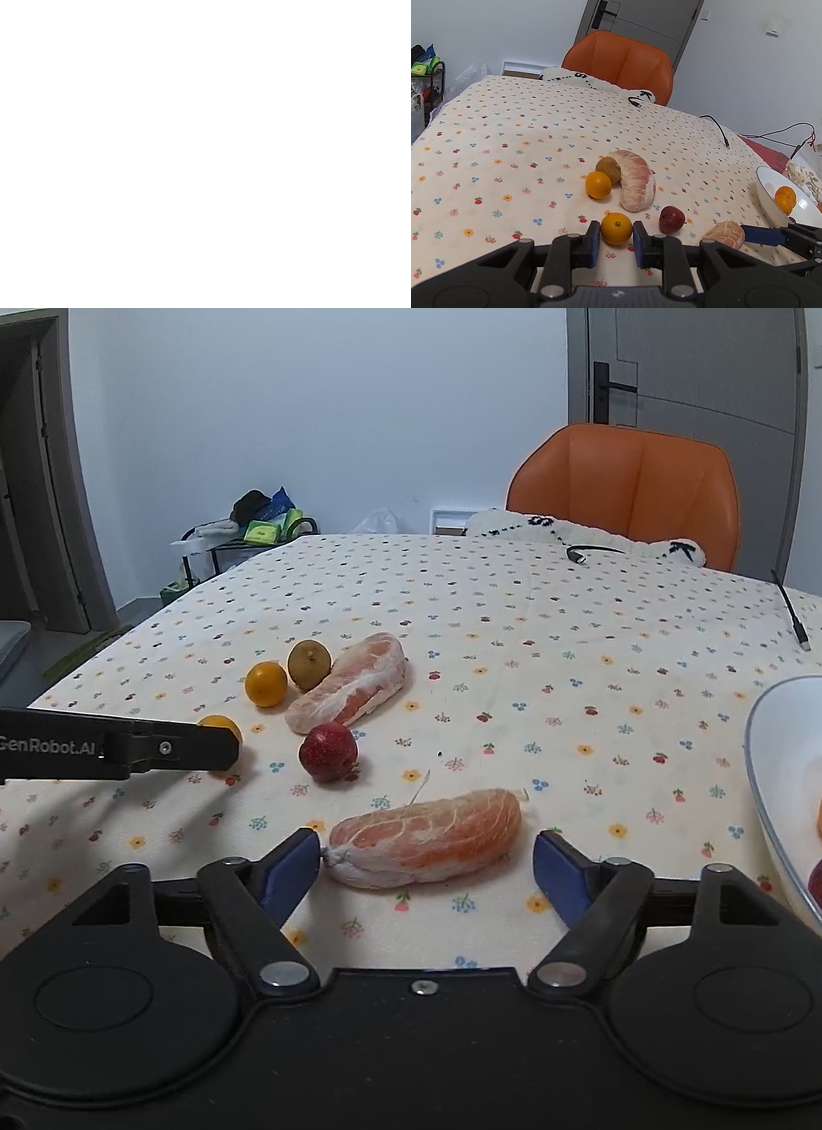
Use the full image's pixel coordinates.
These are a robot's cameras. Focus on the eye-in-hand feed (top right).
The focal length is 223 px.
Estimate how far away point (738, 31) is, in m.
1.090
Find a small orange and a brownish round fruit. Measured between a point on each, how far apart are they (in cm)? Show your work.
Small orange: pixel (616, 228), depth ≈ 15.5 cm
Brownish round fruit: pixel (608, 169), depth ≈ 21.9 cm
Offset across the image ≈ 4.4 cm
Depth offset = 21.9 - 15.5 = 6.4 cm
Straight-line distance = √(offset across the image² + depth offset²) = √(4.4² + 6.4²) = 7.8 cm
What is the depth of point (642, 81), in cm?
90.5
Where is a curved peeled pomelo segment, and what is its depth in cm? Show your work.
Pixel: (637, 179)
Opposite edges: (619, 183), (653, 174)
Apparent span = √((653 - 619)² + (183 - 174)²) = 35 px
True span ≈ 3.8 cm
Depth = focal length × true span / apparent span = 223 × 3.8 / 35 = 24.2 cm
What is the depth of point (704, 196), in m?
0.274
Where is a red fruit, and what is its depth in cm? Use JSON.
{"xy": [672, 219], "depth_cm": 19.0}
